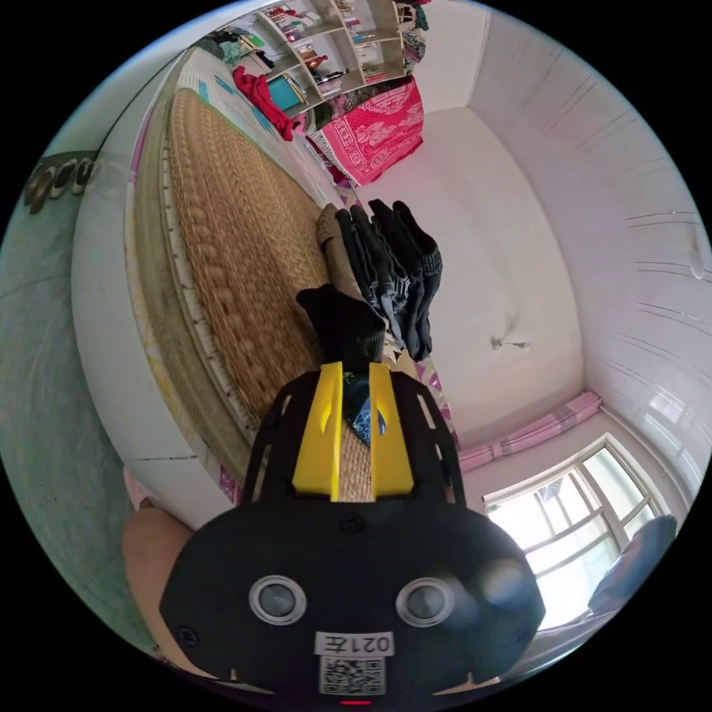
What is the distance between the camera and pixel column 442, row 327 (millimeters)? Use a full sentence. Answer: Looking through the camera, pixel column 442, row 327 is about 2422 millimeters away.
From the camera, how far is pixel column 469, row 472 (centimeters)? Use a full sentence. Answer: Looking through the camera, pixel column 469, row 472 is about 239.8 centimeters away.
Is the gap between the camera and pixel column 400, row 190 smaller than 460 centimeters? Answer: Yep
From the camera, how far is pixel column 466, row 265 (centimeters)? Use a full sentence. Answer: The distance from the camera to pixel column 466, row 265 is 216.5 centimeters.
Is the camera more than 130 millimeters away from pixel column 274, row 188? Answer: Yep
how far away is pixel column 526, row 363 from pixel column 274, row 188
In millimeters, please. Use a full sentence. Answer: In the real scene, pixel column 274, row 188 and pixel column 526, row 363 are separated by 3123 millimeters, point to point.
